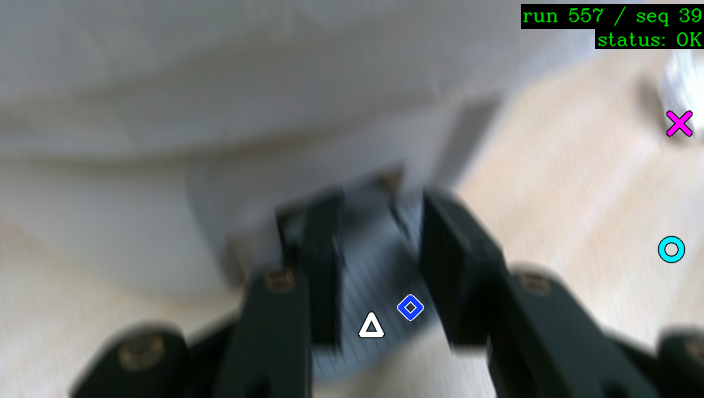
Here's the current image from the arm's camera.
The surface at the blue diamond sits 3.7in from the camera.
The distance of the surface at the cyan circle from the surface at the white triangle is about 4.8in.
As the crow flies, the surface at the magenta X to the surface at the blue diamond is 6.6in.
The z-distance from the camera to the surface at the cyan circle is 5.2in.
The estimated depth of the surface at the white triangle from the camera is 3.6in.
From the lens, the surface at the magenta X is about 6.5in away.
